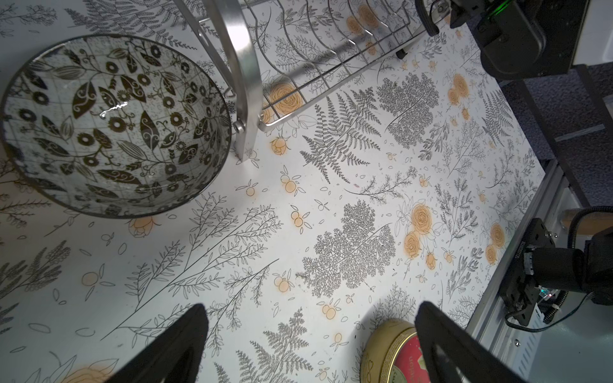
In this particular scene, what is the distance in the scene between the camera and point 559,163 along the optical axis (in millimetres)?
544

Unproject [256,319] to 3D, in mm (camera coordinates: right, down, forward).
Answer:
(-50, 112, 200)

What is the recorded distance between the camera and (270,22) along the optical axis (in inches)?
10.53

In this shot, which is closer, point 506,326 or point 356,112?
point 356,112

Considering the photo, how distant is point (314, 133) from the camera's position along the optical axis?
10.36 inches

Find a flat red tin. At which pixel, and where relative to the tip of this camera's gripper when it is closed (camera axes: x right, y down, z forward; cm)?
(394, 351), offset (8.3, 9.7, 11.5)

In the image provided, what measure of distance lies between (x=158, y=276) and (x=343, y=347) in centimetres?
19.1

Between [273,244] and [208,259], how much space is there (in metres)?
0.061

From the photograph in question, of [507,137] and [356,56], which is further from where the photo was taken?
[507,137]

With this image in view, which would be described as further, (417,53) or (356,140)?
(417,53)

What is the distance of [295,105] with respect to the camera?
0.851 feet

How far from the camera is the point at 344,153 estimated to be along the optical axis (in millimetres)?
275

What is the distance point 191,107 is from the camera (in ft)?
0.617

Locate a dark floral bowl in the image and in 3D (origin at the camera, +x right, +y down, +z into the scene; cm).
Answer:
(112, 126), at (-15.6, -4.7, 17.1)

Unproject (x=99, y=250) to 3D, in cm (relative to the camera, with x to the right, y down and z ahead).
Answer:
(-16.2, 4.4, 16.5)

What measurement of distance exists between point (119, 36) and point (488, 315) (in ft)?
1.722

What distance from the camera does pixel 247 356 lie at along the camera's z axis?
0.191 meters

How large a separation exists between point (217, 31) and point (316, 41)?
0.229 metres

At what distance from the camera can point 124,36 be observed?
147 millimetres
